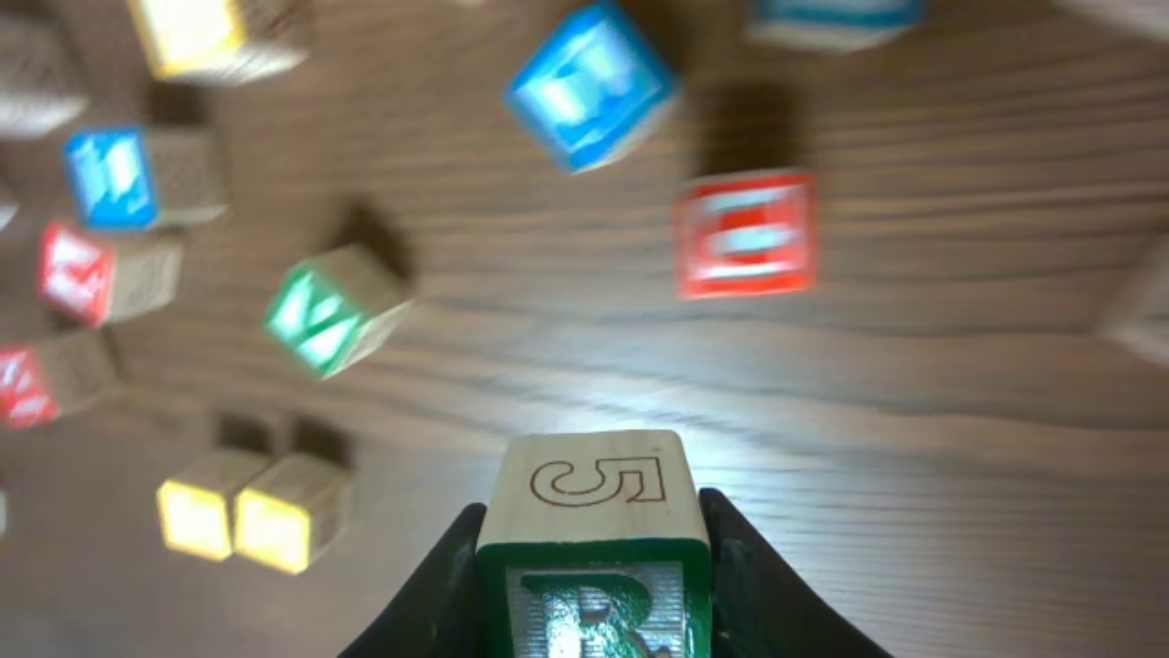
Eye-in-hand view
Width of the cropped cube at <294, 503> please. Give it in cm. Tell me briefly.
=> The real-world width of the cropped cube at <294, 503> is close to 4 centimetres.
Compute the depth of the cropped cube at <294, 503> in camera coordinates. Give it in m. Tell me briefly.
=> In camera coordinates, the cropped cube at <294, 503> has a depth of 0.22 metres.
